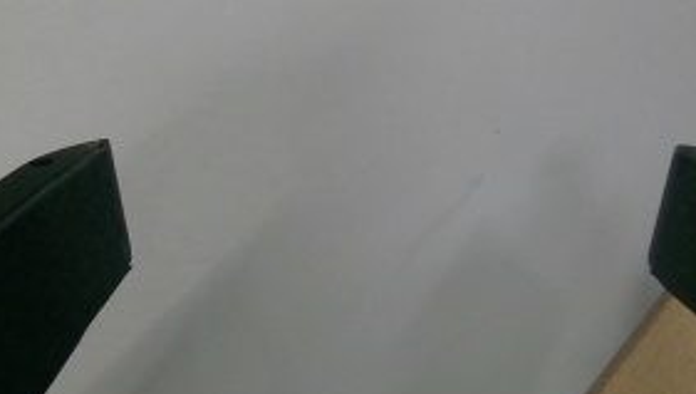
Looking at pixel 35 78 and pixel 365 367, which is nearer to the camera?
pixel 365 367

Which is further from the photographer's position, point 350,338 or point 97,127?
point 97,127

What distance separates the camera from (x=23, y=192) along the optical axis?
7.1 cm

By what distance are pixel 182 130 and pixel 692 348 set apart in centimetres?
13.3

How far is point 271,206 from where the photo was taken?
0.419ft

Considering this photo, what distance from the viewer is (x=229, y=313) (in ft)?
0.387

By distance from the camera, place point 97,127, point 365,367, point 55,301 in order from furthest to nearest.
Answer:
point 97,127, point 365,367, point 55,301

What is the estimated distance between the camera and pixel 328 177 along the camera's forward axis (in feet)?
0.427

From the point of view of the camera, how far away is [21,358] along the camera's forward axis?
68 mm

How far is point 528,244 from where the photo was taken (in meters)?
0.121

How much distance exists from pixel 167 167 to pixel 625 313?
110 mm

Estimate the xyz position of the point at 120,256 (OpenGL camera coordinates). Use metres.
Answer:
(-0.039, -0.010, -0.093)

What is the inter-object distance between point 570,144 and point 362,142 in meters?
0.051

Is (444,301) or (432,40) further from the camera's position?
(432,40)

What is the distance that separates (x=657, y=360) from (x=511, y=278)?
4.0cm

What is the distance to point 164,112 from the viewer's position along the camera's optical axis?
0.460ft

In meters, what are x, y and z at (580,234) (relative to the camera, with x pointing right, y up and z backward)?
(0.053, -0.008, -0.121)

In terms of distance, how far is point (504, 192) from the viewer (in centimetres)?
12.6

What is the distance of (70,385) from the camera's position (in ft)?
0.374

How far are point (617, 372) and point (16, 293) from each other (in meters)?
0.119

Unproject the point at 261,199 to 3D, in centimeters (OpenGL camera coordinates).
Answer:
(-2.1, 0.0, -12.9)

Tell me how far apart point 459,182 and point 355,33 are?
0.052 m

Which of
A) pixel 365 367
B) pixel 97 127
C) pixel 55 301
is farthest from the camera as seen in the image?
pixel 97 127
